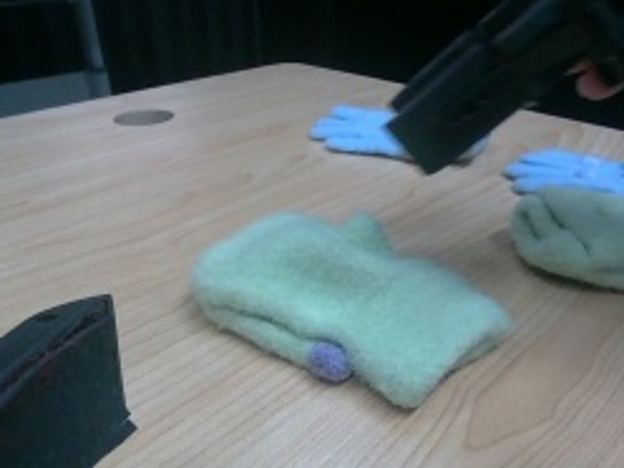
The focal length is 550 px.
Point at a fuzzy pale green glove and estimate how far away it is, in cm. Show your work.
Location: (356, 308)
Edge pixels: (230, 239), (468, 358)
Size in pixels = √((468 − 230)² + (358 − 239)²) = 266 px
True size ≈ 10.5 cm
Depth = focal length × true size ÷ size in pixels = 550 × 10.5 ÷ 266 = 21.7 cm
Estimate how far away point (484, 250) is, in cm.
27.2
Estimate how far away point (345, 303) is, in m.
0.200
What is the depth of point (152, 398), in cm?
18.4
